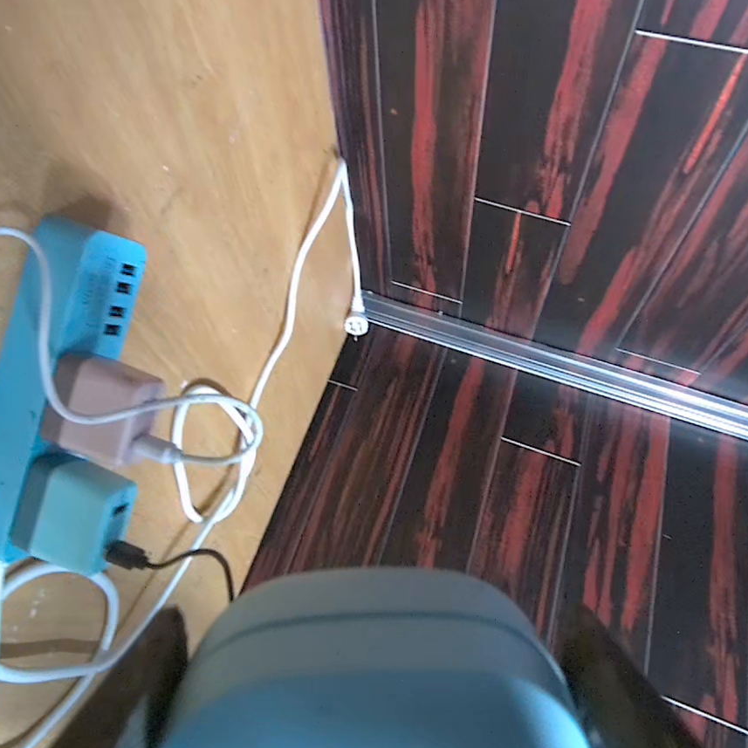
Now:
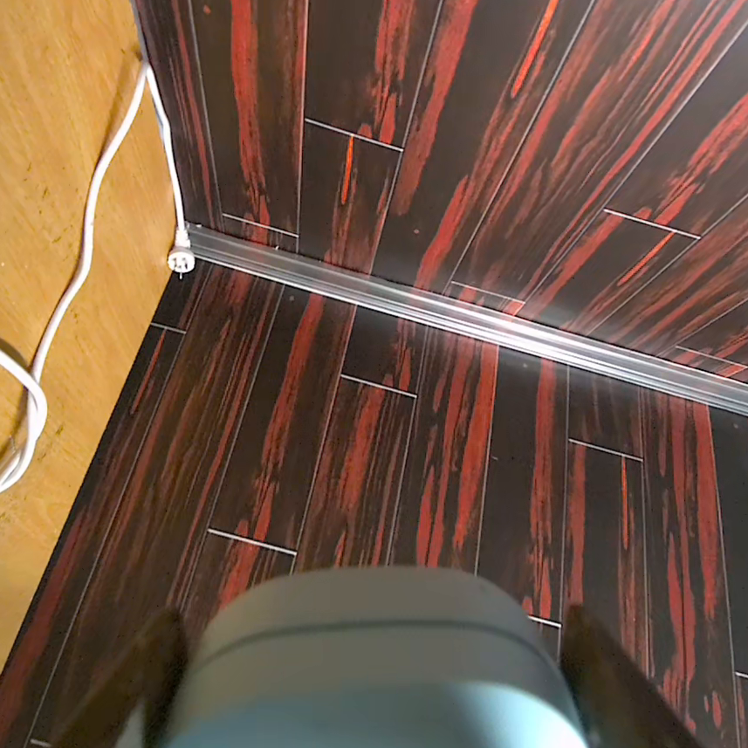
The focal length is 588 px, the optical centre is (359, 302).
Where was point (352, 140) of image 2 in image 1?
[519, 216]
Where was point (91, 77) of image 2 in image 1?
[301, 175]
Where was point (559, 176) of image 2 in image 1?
[737, 247]
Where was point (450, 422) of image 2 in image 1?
[616, 495]
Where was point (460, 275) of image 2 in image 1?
[627, 343]
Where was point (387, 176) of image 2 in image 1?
[552, 248]
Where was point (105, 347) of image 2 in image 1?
[292, 401]
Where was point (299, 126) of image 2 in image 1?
[469, 204]
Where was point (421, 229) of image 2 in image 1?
[585, 298]
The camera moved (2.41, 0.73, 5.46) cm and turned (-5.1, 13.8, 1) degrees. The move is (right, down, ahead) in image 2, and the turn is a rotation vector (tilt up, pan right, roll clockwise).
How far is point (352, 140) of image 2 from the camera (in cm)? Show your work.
Same point in image 1: (519, 216)
Lens distortion: small, but non-square pixels can throw off triangulation
Estimated depth: about 63.7 cm
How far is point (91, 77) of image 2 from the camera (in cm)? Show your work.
Same point in image 1: (301, 175)
Lens distortion: small, but non-square pixels can throw off triangulation
Estimated depth: about 48.1 cm
